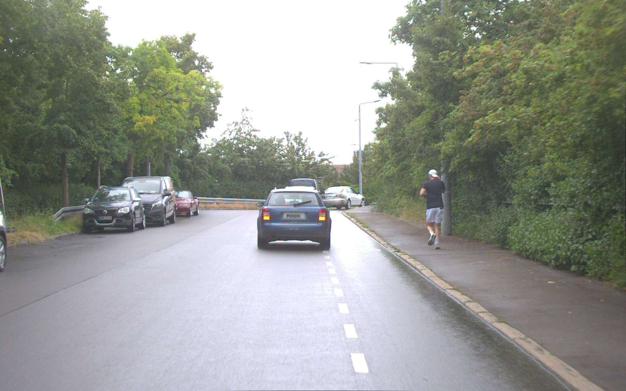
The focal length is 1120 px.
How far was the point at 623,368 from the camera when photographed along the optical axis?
8.83m

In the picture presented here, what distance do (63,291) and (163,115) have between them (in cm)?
3525

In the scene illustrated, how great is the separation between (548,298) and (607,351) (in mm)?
4542

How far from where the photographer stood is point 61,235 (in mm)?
32121

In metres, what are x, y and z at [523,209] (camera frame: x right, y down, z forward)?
(4.26, 0.35, 22.37)

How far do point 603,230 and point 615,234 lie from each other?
1270 mm

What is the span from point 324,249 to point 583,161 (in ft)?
34.7

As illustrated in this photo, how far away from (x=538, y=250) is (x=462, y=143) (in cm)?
714

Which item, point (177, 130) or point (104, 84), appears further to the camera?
point (177, 130)

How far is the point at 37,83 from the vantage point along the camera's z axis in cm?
2800

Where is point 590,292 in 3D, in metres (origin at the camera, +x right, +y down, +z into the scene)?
(3.72, 1.34, 14.87)

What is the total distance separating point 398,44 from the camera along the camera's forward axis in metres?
34.8

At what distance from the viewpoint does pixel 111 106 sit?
3802 centimetres

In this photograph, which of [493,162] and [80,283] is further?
[493,162]

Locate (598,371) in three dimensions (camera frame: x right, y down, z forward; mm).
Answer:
(2291, 1425, 8897)

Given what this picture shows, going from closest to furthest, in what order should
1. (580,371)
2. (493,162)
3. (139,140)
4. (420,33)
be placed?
(580,371)
(493,162)
(420,33)
(139,140)

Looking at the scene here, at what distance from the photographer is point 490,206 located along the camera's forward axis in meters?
28.8

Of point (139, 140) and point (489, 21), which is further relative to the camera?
point (139, 140)

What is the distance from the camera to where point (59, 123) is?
124 ft

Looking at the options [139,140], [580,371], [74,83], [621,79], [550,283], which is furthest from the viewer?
[139,140]

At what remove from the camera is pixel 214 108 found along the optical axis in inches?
2508

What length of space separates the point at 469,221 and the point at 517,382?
23.9m

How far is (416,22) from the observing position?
33.7m
